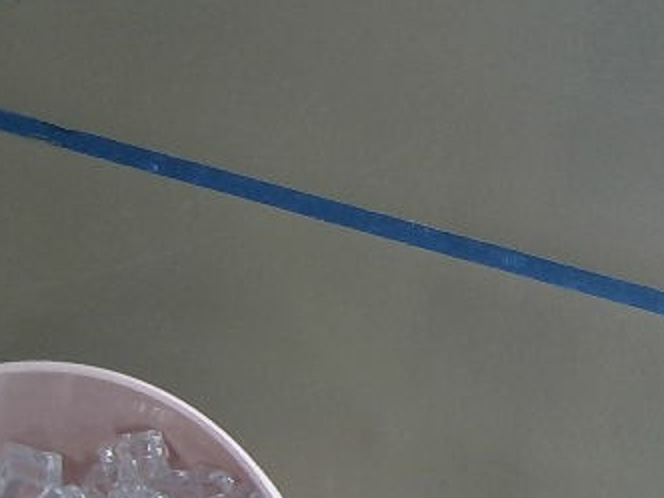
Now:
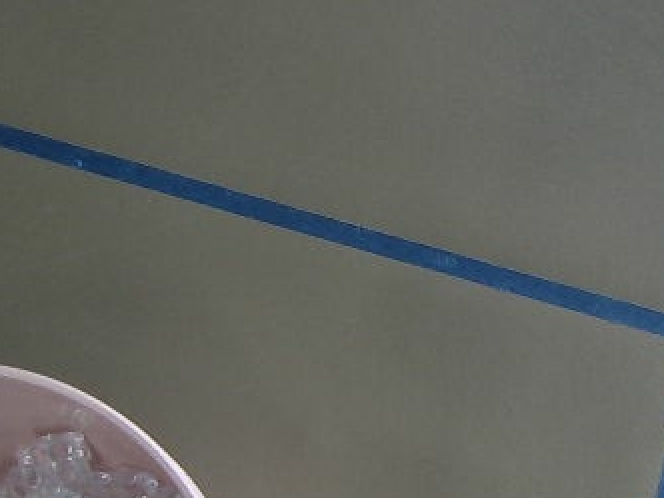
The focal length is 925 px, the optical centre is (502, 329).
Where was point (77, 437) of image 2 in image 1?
[155, 435]
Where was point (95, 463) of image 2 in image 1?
[172, 460]
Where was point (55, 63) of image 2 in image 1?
[130, 70]
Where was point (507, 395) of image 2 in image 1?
[575, 394]
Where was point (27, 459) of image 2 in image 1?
[108, 456]
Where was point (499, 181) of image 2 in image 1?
[566, 179]
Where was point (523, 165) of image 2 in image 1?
[590, 163]
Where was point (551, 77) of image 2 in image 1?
[618, 74]
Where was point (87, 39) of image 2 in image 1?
[161, 46]
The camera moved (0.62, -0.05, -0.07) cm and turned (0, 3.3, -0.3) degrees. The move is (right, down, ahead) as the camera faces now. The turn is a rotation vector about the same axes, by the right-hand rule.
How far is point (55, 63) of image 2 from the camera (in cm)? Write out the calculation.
Same point in image 1: (130, 70)
Lens distortion: small
Without the rotation = (130, 70) rotated by (0, -3.3, 0.3) degrees = (68, 61)
Shift in x = 68 − 55 = 13 px
Pixels from centre = 68 − 502 = -434 px
Depth = (focal length × move right − pixels from centre × move ahead) / shift = (925 × 0.62 − (-434) × (-0.07)) / 13 = (573.5 − 30.38) / 13 = 543.12 / 13 = 41.8 cm
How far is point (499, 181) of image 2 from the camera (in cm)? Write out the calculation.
Same point in image 1: (566, 179)
Lens distortion: small
Without the rotation = (566, 179) rotated by (0, -3.3, 0.3) degrees = (513, 180)
Shift in x = 513 − 499 = 14 px
Pixels from centre = 513 − 502 = 11 px
Depth = (focal length × move right − pixels from centre × move ahead) / shift = (925 × 0.62 − 11 × (-0.07)) / 14 = (573.5 − (-0.77)) / 14 = 574.27 / 14 = 41.0 cm
